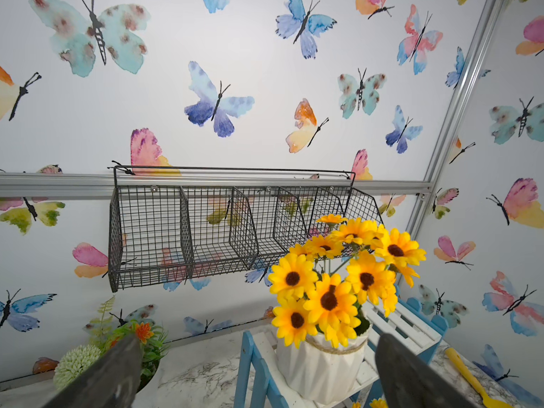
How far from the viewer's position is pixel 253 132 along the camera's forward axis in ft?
1.70

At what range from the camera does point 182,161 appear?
0.47 m

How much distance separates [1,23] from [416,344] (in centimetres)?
71.6

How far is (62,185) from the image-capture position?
37.0 cm

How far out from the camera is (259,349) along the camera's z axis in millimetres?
294

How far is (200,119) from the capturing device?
18.09 inches

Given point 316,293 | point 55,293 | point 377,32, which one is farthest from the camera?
point 377,32

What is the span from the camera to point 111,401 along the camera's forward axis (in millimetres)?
68

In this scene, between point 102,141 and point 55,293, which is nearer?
point 102,141

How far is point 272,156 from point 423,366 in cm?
51.0

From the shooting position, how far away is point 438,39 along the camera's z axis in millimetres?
666

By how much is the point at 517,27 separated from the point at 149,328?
1076 mm

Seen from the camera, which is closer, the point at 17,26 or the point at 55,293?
the point at 17,26

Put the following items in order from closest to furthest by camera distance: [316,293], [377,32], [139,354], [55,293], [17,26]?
[139,354] → [316,293] → [17,26] → [55,293] → [377,32]

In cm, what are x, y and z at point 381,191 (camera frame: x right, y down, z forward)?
(32.0, -3.4, 73.3)

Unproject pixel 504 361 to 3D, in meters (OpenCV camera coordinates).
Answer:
(0.637, 0.406, 0.699)

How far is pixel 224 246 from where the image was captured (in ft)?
1.85

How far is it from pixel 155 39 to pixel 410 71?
2.053 feet

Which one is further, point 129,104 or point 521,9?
point 521,9

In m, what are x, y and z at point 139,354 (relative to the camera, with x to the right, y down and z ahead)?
(-0.049, 0.052, 0.083)

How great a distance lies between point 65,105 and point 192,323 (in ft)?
1.74

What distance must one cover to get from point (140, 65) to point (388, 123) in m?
0.62

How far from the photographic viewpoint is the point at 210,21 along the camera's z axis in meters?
0.41
